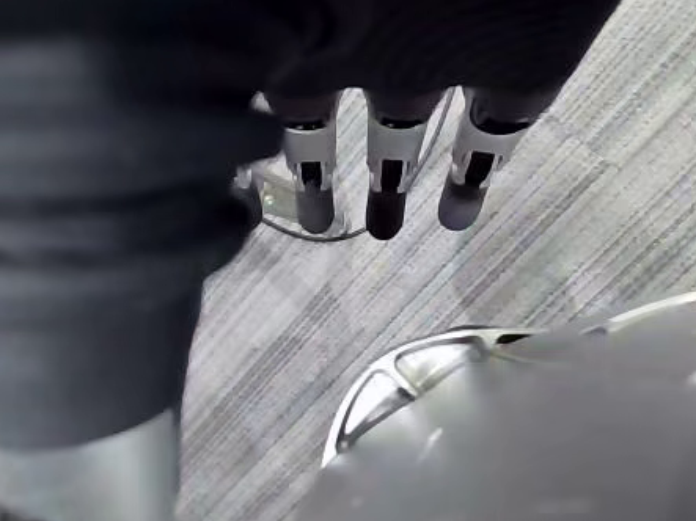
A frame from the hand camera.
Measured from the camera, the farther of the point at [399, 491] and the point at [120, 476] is the point at [399, 491].
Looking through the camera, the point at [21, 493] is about 6.3 centimeters away.
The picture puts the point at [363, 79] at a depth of 8.7 centimeters.
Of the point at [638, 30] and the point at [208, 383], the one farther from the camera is the point at [208, 383].
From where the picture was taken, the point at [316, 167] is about 15.5 centimeters away.
